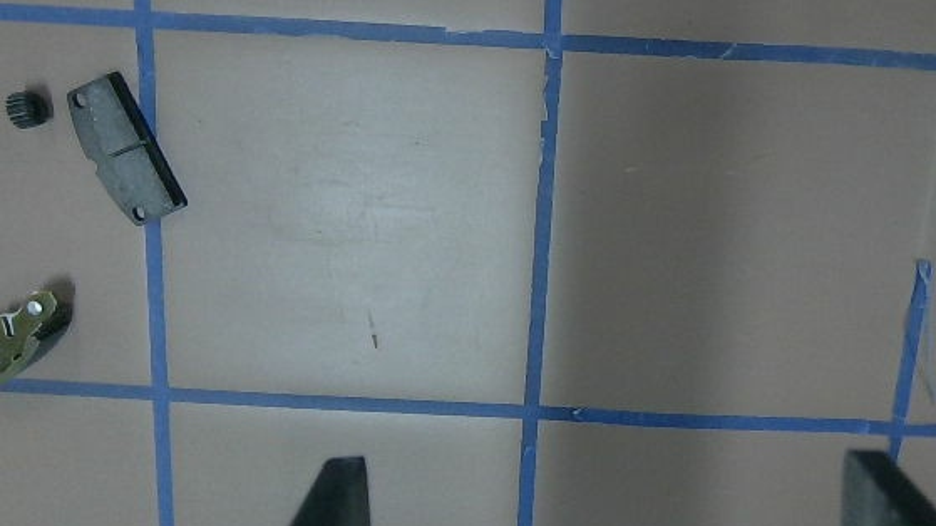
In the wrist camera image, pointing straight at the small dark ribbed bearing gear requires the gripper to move up.
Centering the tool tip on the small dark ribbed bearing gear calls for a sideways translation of 31.6 centimetres left.
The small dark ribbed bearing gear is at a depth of 45.5 centimetres.
